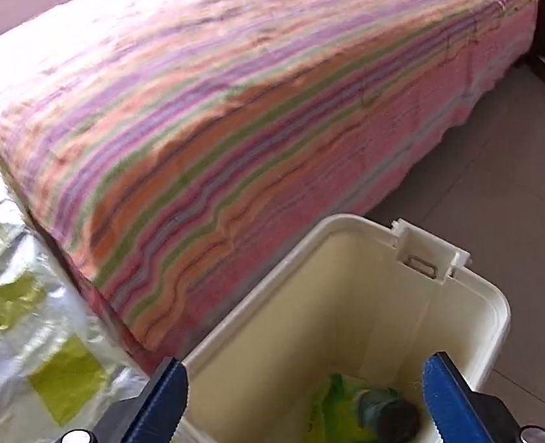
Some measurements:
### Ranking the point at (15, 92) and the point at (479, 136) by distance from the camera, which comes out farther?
The point at (479, 136)

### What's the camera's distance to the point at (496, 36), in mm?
1024 mm

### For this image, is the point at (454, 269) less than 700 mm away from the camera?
Yes

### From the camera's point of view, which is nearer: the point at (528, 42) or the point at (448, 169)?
The point at (448, 169)

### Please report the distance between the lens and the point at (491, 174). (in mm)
1039 mm

